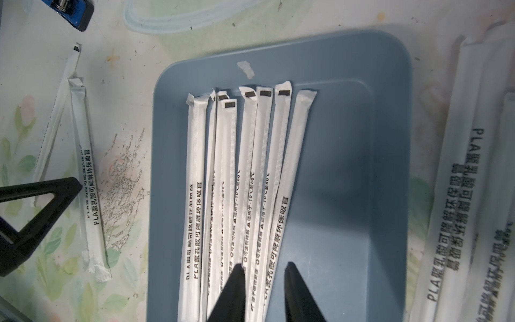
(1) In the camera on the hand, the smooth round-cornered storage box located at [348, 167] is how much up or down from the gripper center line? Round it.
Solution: 2 centimetres up
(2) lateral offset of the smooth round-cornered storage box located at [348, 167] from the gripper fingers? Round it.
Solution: 7 centimetres to the right
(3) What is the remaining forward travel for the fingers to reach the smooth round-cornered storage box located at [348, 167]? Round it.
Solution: 7 centimetres
